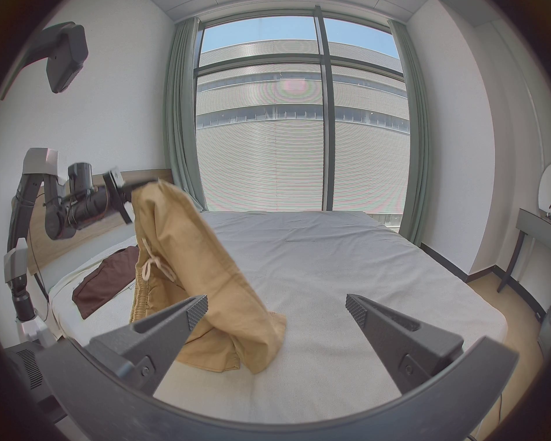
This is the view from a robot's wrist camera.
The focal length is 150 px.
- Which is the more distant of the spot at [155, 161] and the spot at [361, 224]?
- Ranking the spot at [155, 161] and the spot at [361, 224] by depth, the farther comes out as the spot at [155, 161].
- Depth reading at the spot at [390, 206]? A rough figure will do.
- The distance from the camera to the spot at [390, 206] is 138cm.
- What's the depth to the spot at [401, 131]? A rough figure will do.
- Judging by eye, the spot at [401, 131] is 115cm from the camera.
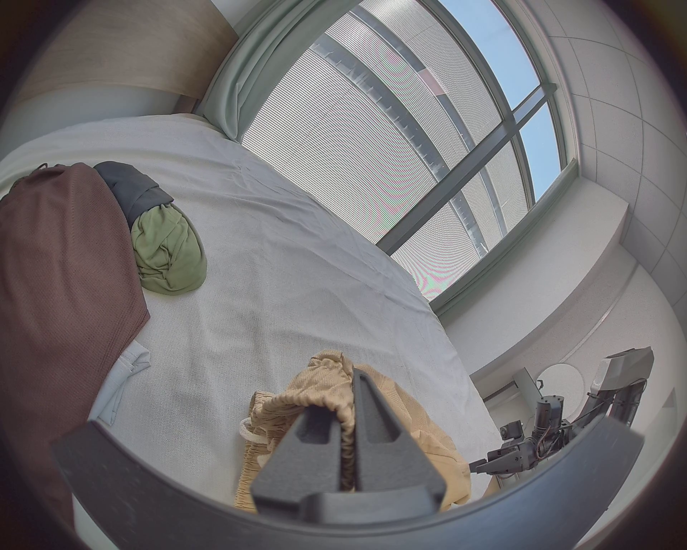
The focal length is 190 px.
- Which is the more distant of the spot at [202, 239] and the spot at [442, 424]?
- Ranking the spot at [202, 239] and the spot at [442, 424] by depth, the farther comes out as the spot at [442, 424].
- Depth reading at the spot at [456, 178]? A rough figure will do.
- The distance from the camera to the spot at [456, 178] is 118cm.
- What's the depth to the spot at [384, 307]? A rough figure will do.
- Judging by eye, the spot at [384, 307] is 64cm from the camera.
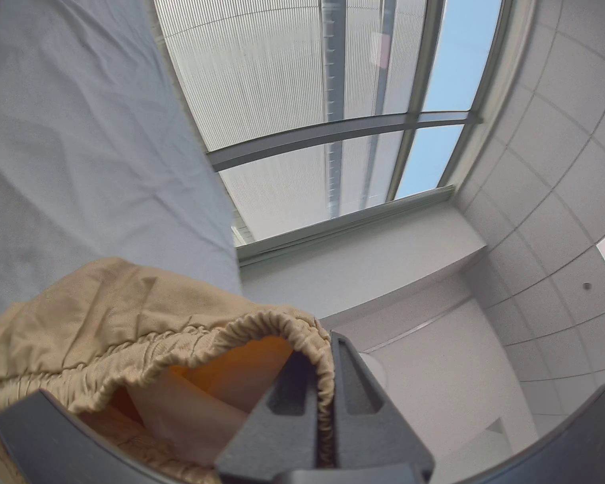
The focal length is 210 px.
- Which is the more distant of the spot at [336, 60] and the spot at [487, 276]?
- Ranking the spot at [336, 60] and the spot at [487, 276] by depth, the farther comes out as the spot at [487, 276].
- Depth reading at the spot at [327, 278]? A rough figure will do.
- The distance from the camera to the spot at [327, 278] is 199cm.
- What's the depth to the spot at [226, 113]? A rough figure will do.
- Judging by eye, the spot at [226, 113] is 110cm from the camera.
